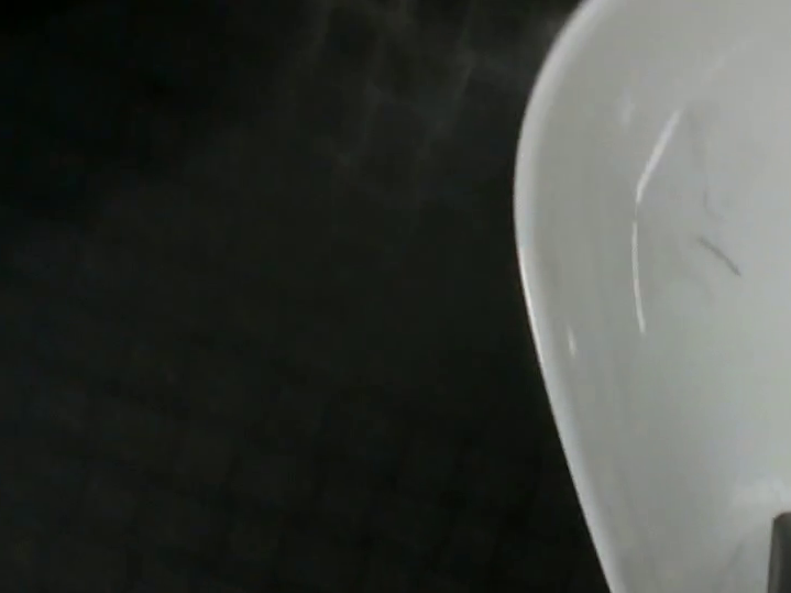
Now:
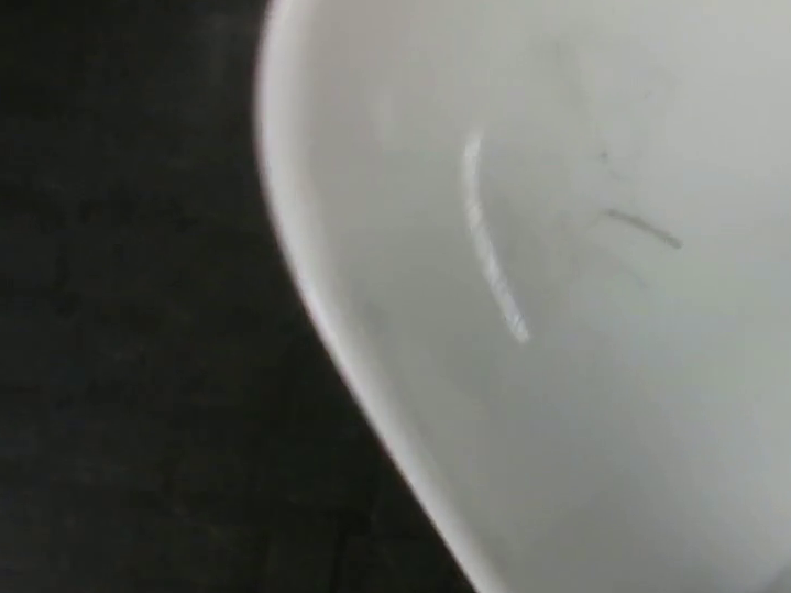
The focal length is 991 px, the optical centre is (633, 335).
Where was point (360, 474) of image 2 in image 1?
[495, 403]
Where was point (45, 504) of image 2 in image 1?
[287, 380]
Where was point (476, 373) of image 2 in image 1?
[590, 347]
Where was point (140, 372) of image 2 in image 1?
[370, 304]
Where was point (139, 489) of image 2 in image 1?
[350, 382]
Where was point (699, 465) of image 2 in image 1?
[724, 442]
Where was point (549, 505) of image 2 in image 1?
[620, 447]
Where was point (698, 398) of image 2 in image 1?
[731, 396]
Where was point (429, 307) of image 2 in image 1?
[568, 296]
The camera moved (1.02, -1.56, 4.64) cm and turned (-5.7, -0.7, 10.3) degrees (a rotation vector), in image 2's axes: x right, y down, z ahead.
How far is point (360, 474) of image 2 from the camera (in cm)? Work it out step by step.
Match in image 1: (495, 403)
Lens distortion: small
Corrected for the turn = (495, 403) rotated by (5.7, 0.7, -10.3) degrees = (513, 327)
Shift in x = 513 - 360 = 153 px
Pixels from centre = 513 - 633 = -120 px
Depth = (focal length · move right - pixels from centre · move ahead) / shift = (991 · 1.02 - (-120) · 4.64) / 153 = (1010.82 - (-556.8)) / 153 = 1567.62 / 153 = 10.2 cm
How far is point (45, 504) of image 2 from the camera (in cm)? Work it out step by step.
Match in image 1: (287, 380)
Lens distortion: small
Corrected for the turn = (287, 380) rotated by (5.7, 0.7, -10.3) degrees = (306, 342)
Shift in x = 306 - 45 = 261 px
Pixels from centre = 306 - 633 = -327 px
Depth = (focal length · move right - pixels from centre · move ahead) / shift = (991 · 1.02 - (-327) · 4.64) / 261 = (1010.82 - (-1517.28)) / 261 = 2528.1 / 261 = 9.7 cm
